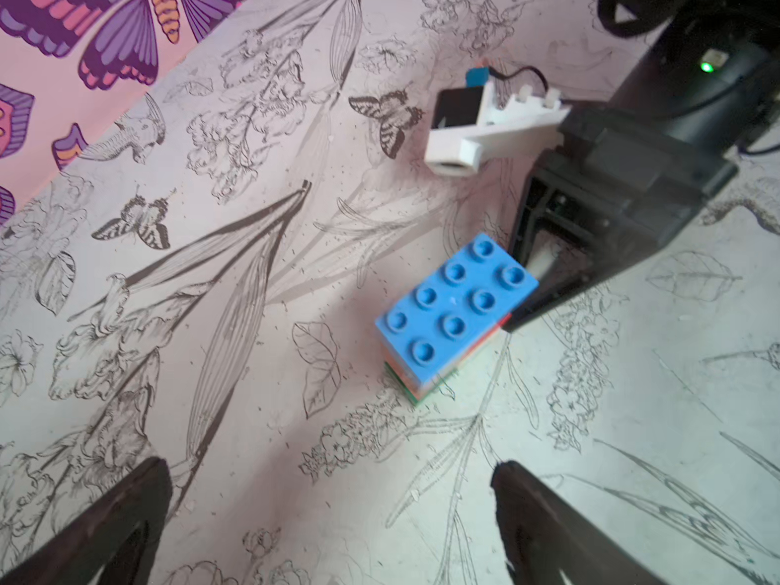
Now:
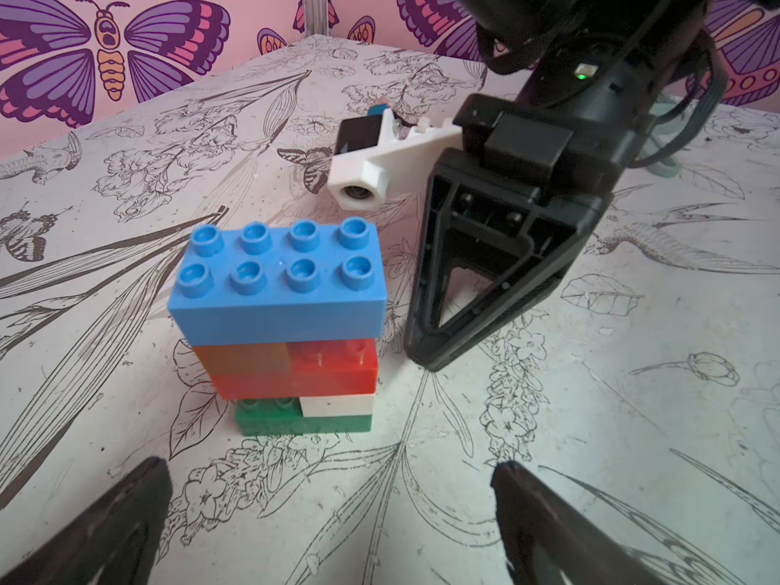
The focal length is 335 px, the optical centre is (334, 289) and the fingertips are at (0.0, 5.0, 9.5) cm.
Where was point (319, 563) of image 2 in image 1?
[419, 494]
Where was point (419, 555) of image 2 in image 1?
[491, 495]
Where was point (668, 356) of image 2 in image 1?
[749, 345]
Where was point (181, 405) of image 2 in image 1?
[306, 378]
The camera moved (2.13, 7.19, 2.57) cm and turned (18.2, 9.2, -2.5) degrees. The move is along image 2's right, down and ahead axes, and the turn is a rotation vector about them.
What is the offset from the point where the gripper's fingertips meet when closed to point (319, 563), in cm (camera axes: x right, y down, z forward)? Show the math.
Match in image 1: (419, 494)
Lens distortion: small
With the camera's turn undone = (419, 494) rotated by (-18.2, -9.2, 2.5) degrees = (366, 676)
Parallax in y = 676 - 563 = 113 px
Pixels from centre = 676 - 289 = 387 px
Depth = (focal length × move down - pixels from centre × move ahead) / parallax = (335 × 7.19 - 387 × 2.57) / 113 = (2408.65 - 994.59) / 113 = 1414.06 / 113 = 12.5 cm
Right of the camera ≈ -0.5 cm
Down from the camera ≈ 9.5 cm
From the fingertips = (right, down, depth) - fingertips = (-0.5, 9.5, 12.5) - (0.0, 5.0, 9.5) = (-0.5, 4.5, 3.0) cm
Would closing now pinch that exact spot? no
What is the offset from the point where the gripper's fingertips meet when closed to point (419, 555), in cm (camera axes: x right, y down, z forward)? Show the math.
Match in image 1: (491, 495)
Lens distortion: small
With the camera's turn undone = (491, 495) rotated by (-18.2, -9.2, 2.5) degrees = (452, 669)
Parallax in y = 669 - 555 = 114 px
Pixels from centre = 669 - 289 = 380 px
Depth = (focal length × move down - pixels from centre × move ahead) / parallax = (335 × 7.19 - 380 × 2.57) / 114 = (2408.65 - 976.6) / 114 = 1432.05 / 114 = 12.6 cm
Right of the camera ≈ 3.2 cm
Down from the camera ≈ 9.4 cm
From the fingertips = (right, down, depth) - fingertips = (3.2, 9.4, 12.6) - (0.0, 5.0, 9.5) = (3.2, 4.4, 3.1) cm
Would closing now pinch that exact spot? no
